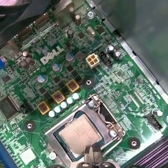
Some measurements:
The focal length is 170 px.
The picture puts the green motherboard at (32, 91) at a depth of 173 mm.
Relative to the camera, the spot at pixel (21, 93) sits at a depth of 174 mm.
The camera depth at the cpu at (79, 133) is 161 mm.
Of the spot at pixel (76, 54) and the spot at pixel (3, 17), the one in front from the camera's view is the spot at pixel (3, 17).
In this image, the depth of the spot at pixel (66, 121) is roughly 163 mm.
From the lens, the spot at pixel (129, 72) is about 170 mm away.
